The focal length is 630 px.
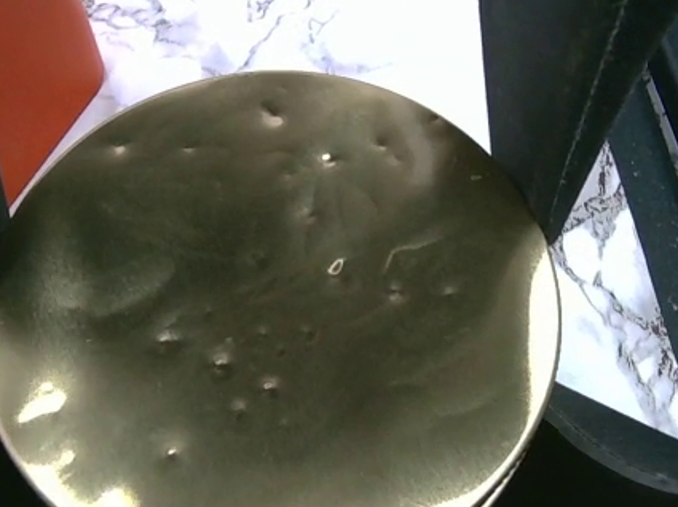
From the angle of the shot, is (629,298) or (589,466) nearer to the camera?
(589,466)

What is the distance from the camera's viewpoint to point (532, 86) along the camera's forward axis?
0.088 m

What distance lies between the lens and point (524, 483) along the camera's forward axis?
99mm

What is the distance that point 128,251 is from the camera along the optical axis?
89 millimetres

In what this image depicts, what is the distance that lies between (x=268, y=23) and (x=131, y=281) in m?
0.162

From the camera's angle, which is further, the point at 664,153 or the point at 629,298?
the point at 664,153

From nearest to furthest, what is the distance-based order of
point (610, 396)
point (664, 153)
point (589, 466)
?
point (589, 466) < point (610, 396) < point (664, 153)

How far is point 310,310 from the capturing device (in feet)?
0.277

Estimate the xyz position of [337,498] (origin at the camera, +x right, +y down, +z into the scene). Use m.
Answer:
(0.000, 0.029, 0.072)

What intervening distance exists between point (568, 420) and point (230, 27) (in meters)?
0.182

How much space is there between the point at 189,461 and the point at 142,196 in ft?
0.134

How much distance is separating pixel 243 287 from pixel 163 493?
28 millimetres

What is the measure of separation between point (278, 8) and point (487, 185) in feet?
0.524

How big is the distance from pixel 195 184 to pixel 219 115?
0.57 inches

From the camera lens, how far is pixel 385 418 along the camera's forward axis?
3.04 inches

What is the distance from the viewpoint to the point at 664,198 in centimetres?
20.7

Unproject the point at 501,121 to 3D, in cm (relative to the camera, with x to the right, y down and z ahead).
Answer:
(2.6, -2.1, 10.0)

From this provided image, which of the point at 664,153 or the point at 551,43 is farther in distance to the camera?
the point at 664,153

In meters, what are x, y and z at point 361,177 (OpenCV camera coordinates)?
(0.003, -0.012, 0.097)

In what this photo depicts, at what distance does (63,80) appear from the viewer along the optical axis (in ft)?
0.599

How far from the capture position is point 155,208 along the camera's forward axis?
0.305 feet

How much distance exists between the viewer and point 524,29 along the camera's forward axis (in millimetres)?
87

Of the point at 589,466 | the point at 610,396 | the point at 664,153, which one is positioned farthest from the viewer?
the point at 664,153
